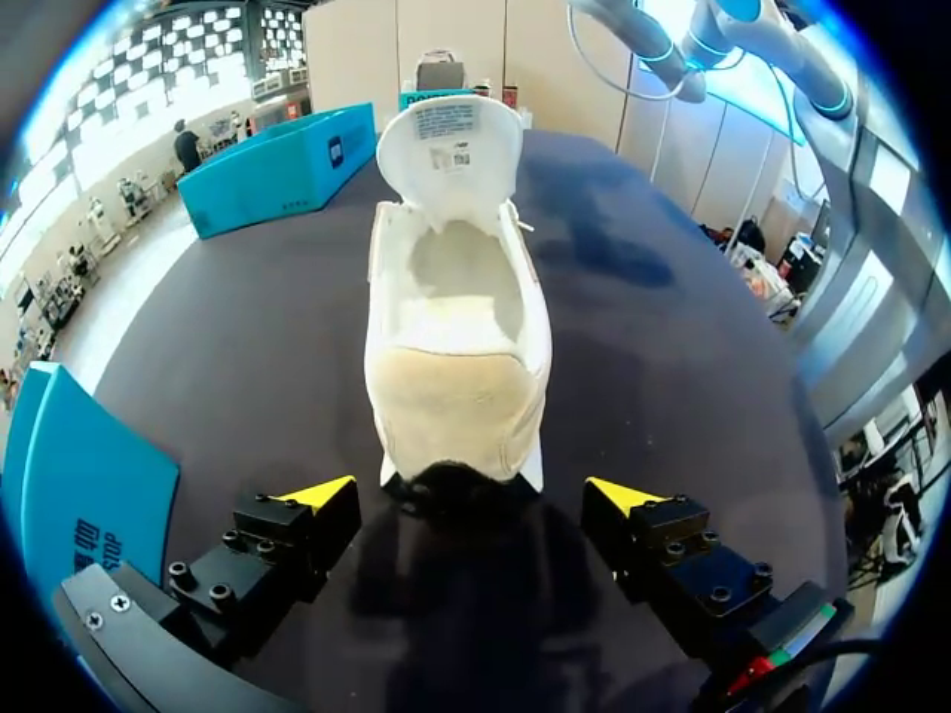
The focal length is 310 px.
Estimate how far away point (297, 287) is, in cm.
28.9
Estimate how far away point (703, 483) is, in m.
0.167
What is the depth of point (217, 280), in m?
0.312
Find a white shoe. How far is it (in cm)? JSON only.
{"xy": [456, 360], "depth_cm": 8.1}
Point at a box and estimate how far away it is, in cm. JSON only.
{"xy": [289, 170], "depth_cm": 34.2}
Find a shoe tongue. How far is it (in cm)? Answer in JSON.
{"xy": [450, 152], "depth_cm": 14.6}
